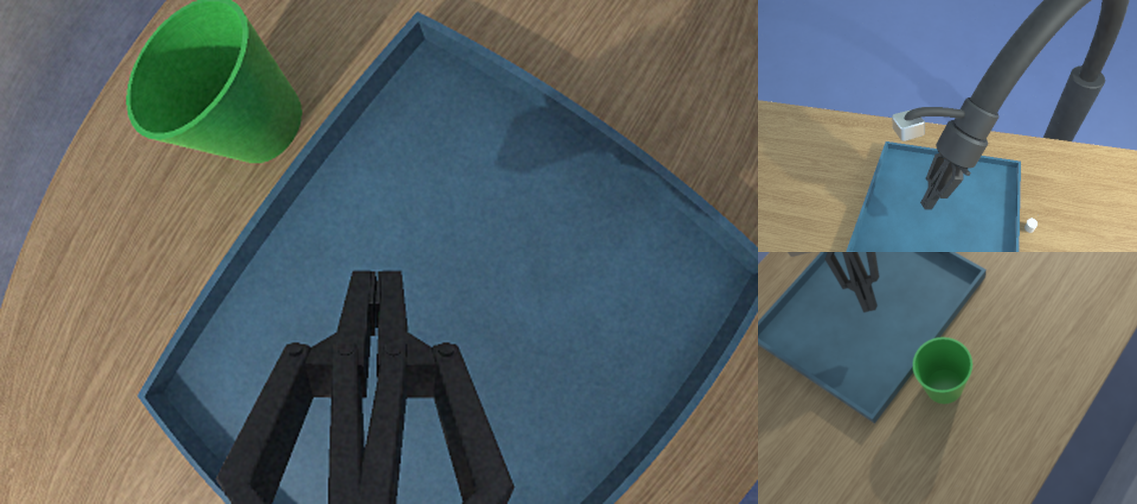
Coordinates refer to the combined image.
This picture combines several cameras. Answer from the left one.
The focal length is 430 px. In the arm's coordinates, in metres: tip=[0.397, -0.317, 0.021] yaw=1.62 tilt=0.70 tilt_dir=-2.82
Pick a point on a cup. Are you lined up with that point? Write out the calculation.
Cup: pixel (199, 73)
Where the gripper would land if it went straight down: (410, 289)
Gap right in the picture ≈ -0.118 m
Gap up in the picture ≈ 0.127 m
Picture right, in the arm's axes = (cos(yaw), sin(yaw)) = (cos(1.62), sin(1.62)) = (-0.049, 0.999)
Picture up, in the arm's axes = (-sin(yaw), cos(yaw)) = (-0.999, -0.049)
Move = gap right × picture right + gap up × picture up = -0.118 × (-0.049, 0.999) + 0.127 × (-0.999, -0.049) = (-0.121, -0.124) m
New position = tip + move = (0.397, -0.317) + (-0.121, -0.124) = (0.276, -0.441) m
Distance to move = √((-0.121)² + (-0.124)²) = 0.173 m
Lined up (within 0.02 m)? 0.173 ≥ 0.02, so no
